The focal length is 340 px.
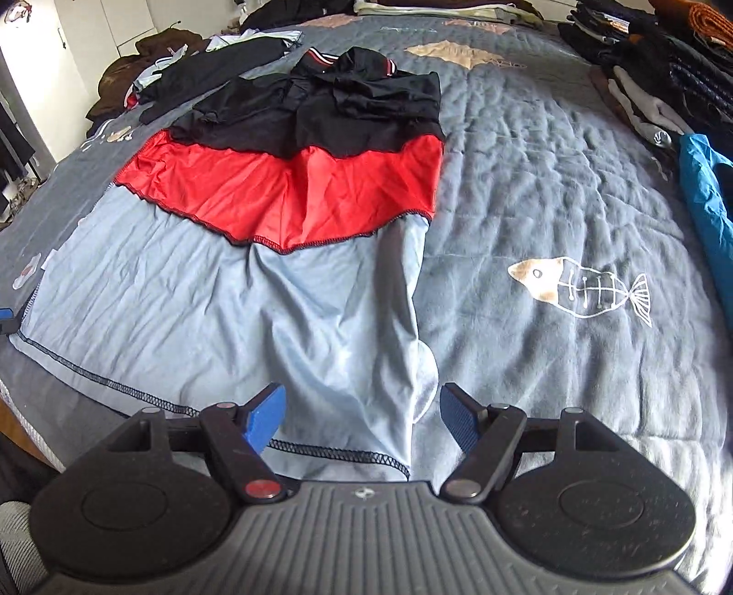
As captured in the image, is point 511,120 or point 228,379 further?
point 511,120

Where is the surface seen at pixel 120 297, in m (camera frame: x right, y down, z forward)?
(-0.232, -0.010, 0.267)

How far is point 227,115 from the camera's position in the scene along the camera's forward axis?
428 mm

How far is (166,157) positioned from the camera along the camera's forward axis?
0.418 meters

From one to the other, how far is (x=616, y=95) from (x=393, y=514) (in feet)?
2.407

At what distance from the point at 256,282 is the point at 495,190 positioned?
9.30 inches

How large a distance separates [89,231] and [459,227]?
449 millimetres

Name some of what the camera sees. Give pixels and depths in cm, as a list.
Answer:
- fish drawing (582, 290): 22.8 cm
- stitched hem (137, 394): 20.3 cm

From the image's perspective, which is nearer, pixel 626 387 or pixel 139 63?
pixel 626 387

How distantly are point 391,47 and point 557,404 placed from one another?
0.818 meters

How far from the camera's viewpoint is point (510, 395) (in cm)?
19.6

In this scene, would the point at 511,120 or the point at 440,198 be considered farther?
the point at 511,120

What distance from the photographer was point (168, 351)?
225mm

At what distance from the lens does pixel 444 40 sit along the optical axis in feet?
2.192

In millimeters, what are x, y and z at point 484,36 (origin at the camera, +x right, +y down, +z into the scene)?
(357, -798, 713)

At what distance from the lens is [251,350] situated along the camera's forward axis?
22.5 centimetres

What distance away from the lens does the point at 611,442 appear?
0.062 metres

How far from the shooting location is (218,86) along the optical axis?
58.3 centimetres
